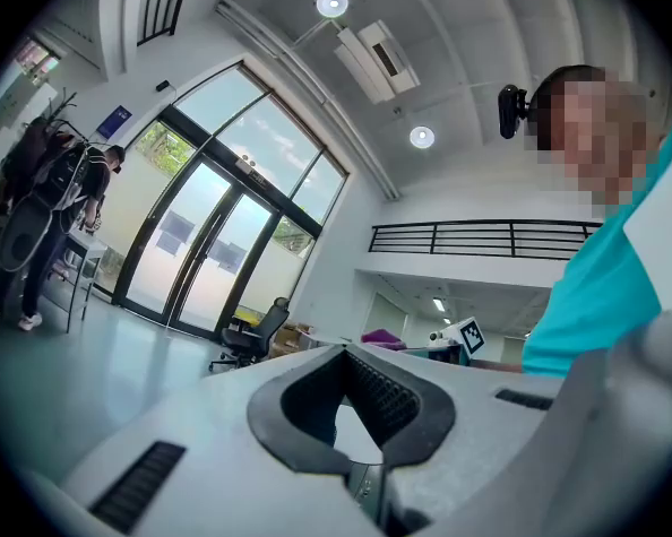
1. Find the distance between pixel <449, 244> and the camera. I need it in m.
3.078 metres
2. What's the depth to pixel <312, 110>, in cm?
275.6 centimetres
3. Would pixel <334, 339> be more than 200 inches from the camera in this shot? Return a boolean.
false
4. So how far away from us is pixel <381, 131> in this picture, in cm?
356.7 centimetres
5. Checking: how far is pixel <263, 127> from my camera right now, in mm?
2491 millimetres
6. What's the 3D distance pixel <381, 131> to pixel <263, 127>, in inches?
114.2 inches
